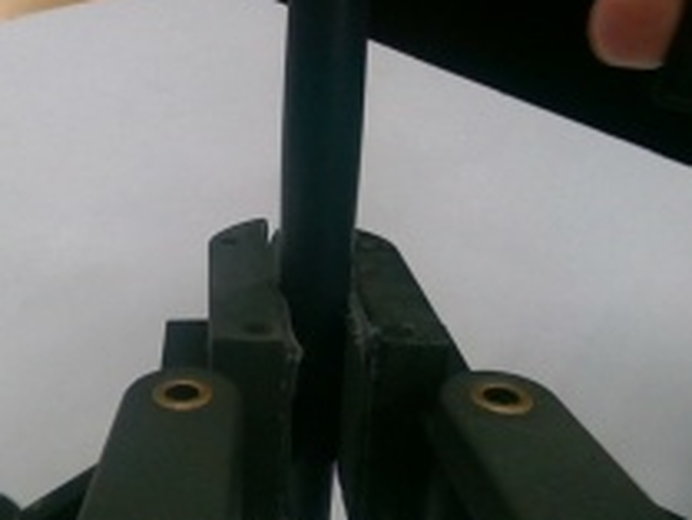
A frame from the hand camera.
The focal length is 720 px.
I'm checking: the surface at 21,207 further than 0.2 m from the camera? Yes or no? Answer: yes
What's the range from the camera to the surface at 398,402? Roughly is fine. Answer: 8 cm
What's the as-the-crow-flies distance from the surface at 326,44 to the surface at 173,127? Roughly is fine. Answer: 28 cm
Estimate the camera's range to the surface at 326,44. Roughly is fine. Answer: 8 cm
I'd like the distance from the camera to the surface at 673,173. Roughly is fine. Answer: 44 cm
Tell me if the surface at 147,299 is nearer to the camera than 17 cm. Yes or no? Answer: no
